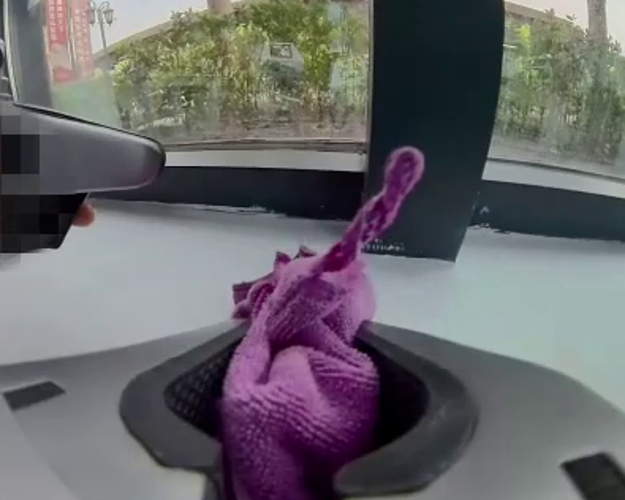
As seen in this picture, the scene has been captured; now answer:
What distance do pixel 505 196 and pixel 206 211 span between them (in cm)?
29.3

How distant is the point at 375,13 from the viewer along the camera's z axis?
86 millimetres

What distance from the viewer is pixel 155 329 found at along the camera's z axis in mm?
139

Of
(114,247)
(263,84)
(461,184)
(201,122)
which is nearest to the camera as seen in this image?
(461,184)

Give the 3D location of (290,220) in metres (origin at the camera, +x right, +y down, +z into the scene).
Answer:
(-0.021, -0.027, 0.226)

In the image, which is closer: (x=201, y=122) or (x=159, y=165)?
(x=159, y=165)

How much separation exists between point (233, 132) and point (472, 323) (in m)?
0.320

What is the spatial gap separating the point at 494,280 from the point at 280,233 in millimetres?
176

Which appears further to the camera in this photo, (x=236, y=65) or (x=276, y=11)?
(x=236, y=65)

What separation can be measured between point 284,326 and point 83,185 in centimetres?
9.9

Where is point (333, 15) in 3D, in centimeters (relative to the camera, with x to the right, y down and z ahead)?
(2.4, -24.2, 17.4)

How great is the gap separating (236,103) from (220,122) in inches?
1.43

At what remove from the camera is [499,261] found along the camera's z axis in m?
0.170

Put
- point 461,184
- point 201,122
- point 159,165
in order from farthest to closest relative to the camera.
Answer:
point 201,122 → point 461,184 → point 159,165

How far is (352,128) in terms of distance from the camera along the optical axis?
248mm

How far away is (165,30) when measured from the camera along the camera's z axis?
0.670 feet

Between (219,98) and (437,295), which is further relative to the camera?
(219,98)

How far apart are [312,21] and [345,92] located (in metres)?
0.089

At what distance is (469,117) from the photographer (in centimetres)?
10.9

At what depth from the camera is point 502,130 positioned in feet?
0.670

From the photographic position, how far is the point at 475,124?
0.362ft

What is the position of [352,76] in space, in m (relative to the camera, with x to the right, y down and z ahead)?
(0.045, -0.185, 0.213)

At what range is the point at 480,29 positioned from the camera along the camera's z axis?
77 millimetres
